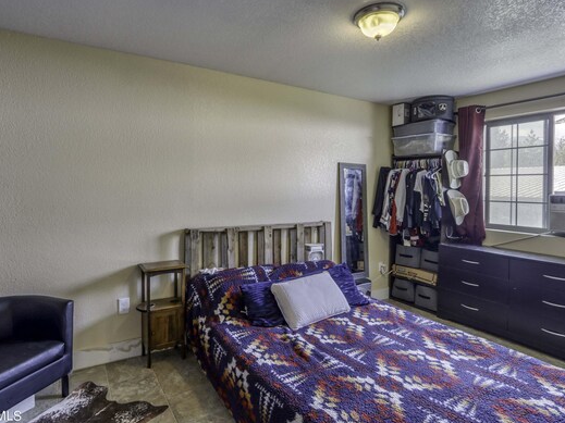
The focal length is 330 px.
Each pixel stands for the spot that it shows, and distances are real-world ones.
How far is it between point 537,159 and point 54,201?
4420 millimetres

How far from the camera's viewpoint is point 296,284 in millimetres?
2573

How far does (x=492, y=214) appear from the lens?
12.8ft

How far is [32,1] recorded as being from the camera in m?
1.79

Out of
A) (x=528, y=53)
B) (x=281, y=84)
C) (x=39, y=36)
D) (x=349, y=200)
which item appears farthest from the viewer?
(x=349, y=200)

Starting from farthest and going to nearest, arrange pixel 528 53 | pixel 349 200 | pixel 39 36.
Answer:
1. pixel 349 200
2. pixel 528 53
3. pixel 39 36

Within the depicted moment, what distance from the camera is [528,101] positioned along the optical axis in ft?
11.1

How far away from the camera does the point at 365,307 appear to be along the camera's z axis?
281 centimetres

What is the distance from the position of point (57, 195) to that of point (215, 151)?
1302 millimetres

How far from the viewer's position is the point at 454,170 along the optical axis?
373 centimetres

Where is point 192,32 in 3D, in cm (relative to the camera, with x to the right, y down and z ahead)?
(-62, -123, 220)

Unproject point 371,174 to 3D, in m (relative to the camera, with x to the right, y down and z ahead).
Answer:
(1.09, -0.46, 4.18)

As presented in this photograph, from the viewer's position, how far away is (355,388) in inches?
64.7

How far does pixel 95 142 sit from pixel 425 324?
110 inches

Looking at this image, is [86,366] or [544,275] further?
[544,275]

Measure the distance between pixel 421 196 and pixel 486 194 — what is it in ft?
2.42

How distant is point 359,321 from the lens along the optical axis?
2502 mm

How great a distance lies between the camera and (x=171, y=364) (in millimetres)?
2560

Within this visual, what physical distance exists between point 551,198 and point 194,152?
3.25 m

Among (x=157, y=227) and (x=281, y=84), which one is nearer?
(x=157, y=227)

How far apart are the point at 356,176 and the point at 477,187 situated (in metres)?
1.25

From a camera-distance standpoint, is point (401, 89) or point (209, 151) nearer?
point (209, 151)

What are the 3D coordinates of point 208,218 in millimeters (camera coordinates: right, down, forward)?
(-679, 57, 2970)
